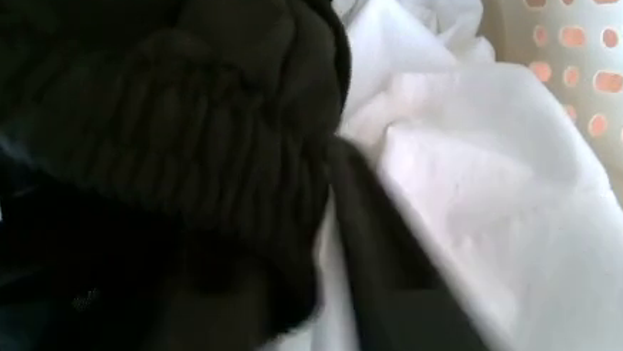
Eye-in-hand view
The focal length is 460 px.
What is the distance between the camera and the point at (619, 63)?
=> 360 millimeters
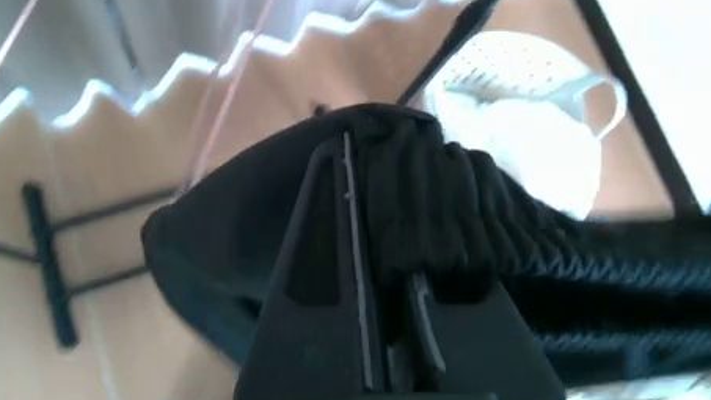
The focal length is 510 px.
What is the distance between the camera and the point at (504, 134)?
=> 1259 millimeters
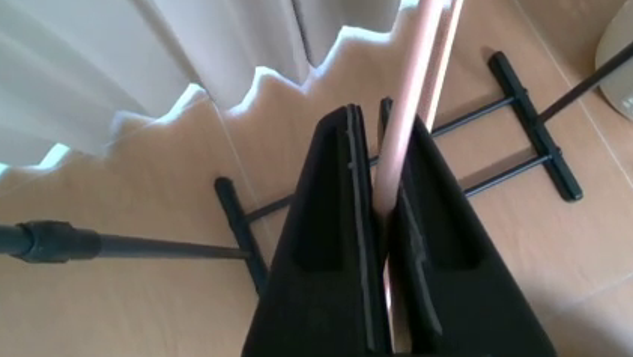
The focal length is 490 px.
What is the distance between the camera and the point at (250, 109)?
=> 1275 millimeters
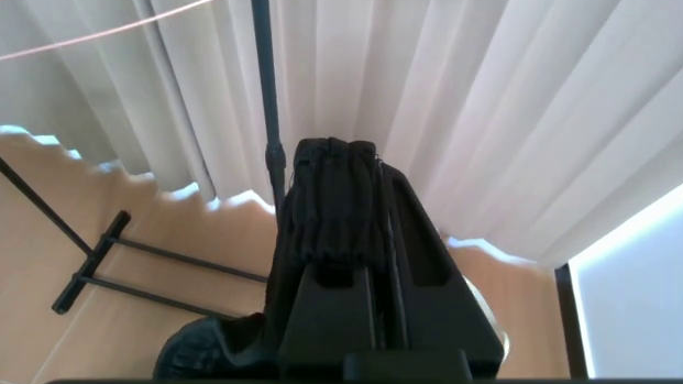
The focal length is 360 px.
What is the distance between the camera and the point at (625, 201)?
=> 1058 millimeters
